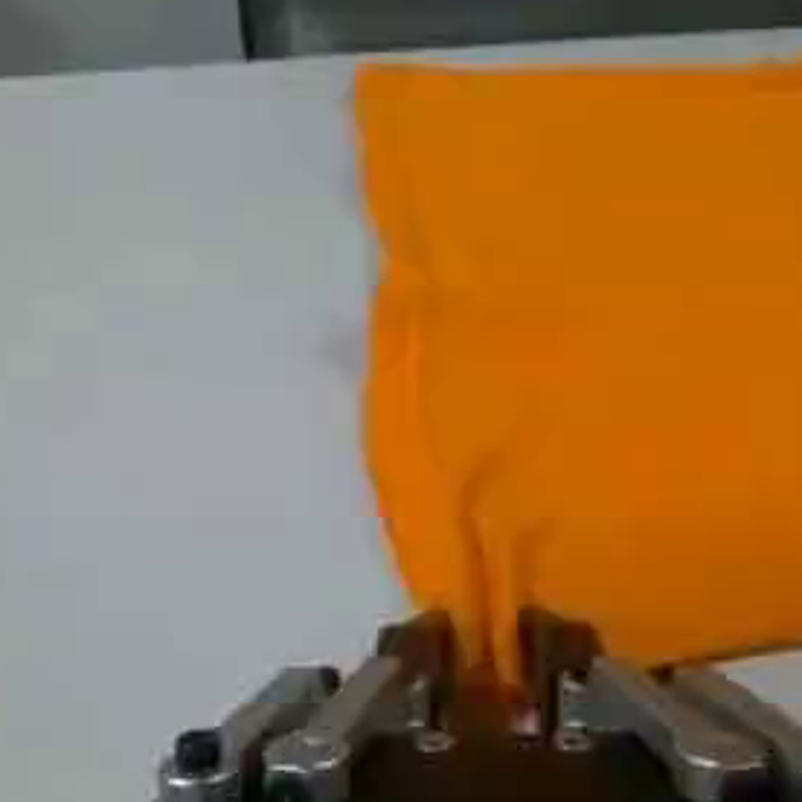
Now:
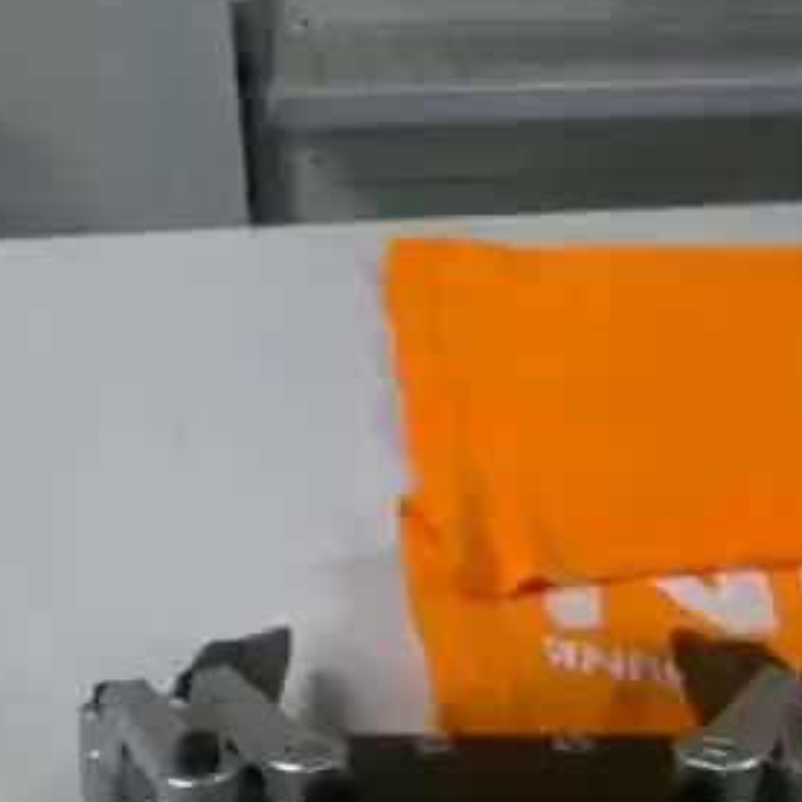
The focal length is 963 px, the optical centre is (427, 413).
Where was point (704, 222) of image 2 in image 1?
[629, 50]
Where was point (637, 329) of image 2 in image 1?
[552, 129]
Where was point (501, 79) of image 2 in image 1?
out of view
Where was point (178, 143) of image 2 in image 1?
[176, 11]
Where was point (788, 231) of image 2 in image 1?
[699, 55]
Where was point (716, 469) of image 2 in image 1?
[591, 219]
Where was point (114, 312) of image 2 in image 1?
[134, 127]
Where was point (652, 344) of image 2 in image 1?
[562, 139]
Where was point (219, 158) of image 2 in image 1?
[216, 25]
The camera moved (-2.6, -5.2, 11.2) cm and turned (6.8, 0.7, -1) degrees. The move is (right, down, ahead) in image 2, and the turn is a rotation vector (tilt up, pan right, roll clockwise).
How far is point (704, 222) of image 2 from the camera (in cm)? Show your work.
Same point in image 1: (629, 50)
Lens distortion: small
Without the rotation = (629, 50) rotated by (-6.8, -0.7, 1) degrees = (615, 180)
Disparity in x = 615 - 704 = -89 px
Pixels from centre = 615 - 427 = 188 px
Depth = (focal length * move right - pixels from centre * move ahead) / disparity = (963 * (-2.6) - 188 * 11.2) / (-89) = (-2503.8 - 2105.6) / (-89) = -4609.4 / (-89) = 51.8 cm
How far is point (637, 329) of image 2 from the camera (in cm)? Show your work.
Same point in image 1: (552, 129)
Lens distortion: small
Without the rotation = (552, 129) rotated by (-6.8, -0.7, 1) degrees = (541, 252)
Disparity in x = 541 - 637 = -96 px
Pixels from centre = 541 - 427 = 114 px
Depth = (focal length * move right - pixels from centre * move ahead) / disparity = (963 * (-2.6) - 114 * 11.2) / (-96) = (-2503.8 - 1276.8) / (-96) = -3780.6 / (-96) = 39.4 cm
